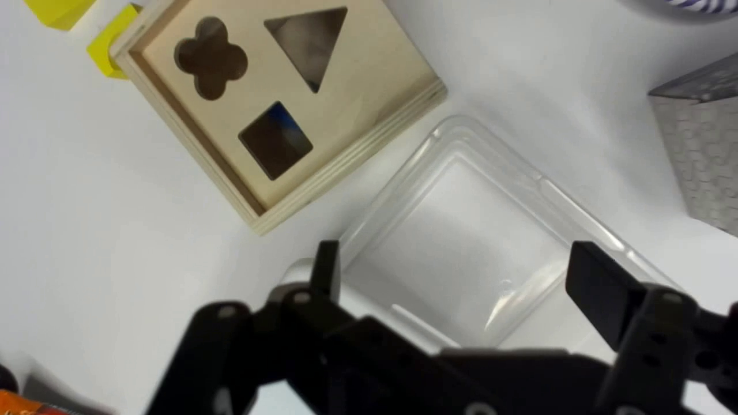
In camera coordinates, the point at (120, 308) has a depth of 47 cm.
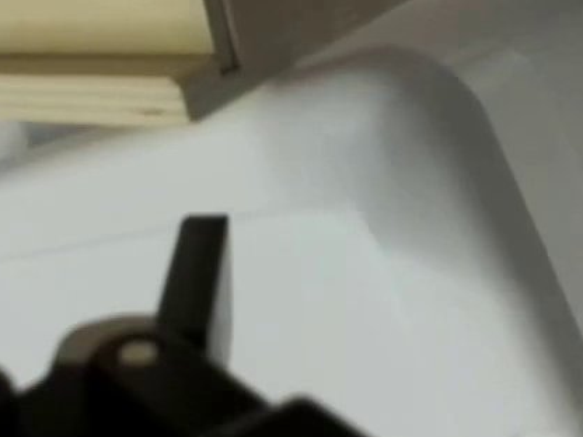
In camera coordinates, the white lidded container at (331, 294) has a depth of 20 cm.
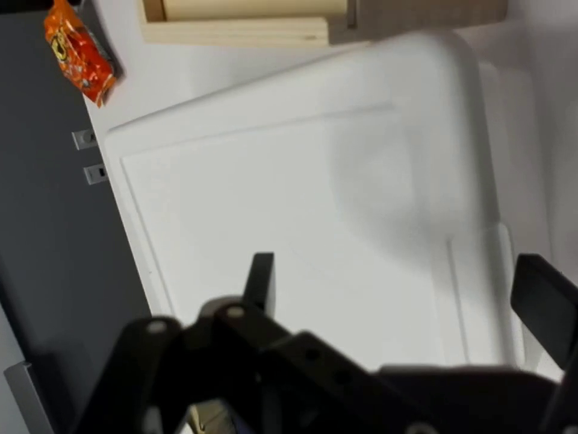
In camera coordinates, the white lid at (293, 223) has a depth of 23 cm.
